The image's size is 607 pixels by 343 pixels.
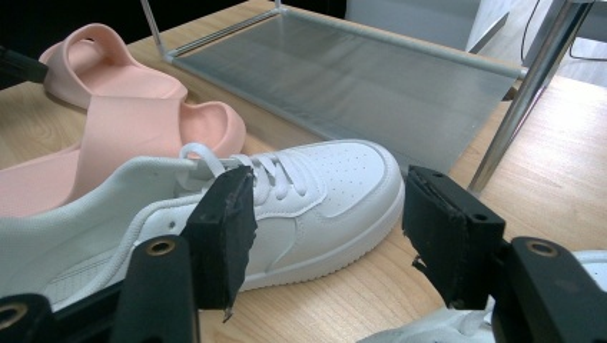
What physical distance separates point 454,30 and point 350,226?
173.4 centimetres

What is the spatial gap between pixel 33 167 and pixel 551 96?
566 mm

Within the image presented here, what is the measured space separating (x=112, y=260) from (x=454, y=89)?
15.80 inches

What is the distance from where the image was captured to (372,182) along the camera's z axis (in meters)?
0.220

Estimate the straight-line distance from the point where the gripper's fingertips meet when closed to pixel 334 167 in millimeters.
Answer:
111

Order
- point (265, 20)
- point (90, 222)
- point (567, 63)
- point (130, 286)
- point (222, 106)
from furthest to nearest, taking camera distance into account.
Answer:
point (567, 63) > point (265, 20) > point (222, 106) > point (90, 222) > point (130, 286)

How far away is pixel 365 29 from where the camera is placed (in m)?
0.531

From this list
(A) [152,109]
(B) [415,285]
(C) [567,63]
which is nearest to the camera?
(B) [415,285]

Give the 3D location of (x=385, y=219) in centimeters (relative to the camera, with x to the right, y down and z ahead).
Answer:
(6.1, 3.6, 23.1)

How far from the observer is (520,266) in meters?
0.061

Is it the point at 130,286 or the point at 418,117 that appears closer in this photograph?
the point at 130,286

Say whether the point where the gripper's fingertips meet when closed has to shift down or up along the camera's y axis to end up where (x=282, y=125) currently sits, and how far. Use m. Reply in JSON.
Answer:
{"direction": "up", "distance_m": 0.060}

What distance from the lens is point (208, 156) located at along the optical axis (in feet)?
0.612

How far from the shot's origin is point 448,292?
7.8 centimetres

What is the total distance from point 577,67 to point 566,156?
6.052 ft

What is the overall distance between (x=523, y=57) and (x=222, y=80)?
1884mm

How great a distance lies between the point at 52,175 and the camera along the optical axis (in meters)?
0.281

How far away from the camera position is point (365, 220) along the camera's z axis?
0.217m

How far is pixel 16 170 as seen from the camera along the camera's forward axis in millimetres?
287

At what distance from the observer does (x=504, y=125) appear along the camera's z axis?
20.2 centimetres

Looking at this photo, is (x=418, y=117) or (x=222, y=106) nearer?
(x=222, y=106)

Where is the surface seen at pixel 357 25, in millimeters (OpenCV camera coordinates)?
(96, -258, 547)

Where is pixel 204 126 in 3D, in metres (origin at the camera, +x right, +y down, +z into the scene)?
(-0.103, -0.047, 0.325)

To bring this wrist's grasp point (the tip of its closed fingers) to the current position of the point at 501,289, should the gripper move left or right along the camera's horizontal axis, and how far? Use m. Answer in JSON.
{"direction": "right", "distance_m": 0.035}

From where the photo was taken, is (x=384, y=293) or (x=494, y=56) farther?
(x=494, y=56)

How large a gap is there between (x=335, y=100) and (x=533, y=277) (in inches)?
13.71

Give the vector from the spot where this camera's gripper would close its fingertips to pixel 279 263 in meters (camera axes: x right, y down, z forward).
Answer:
(-0.024, 0.053, 0.088)
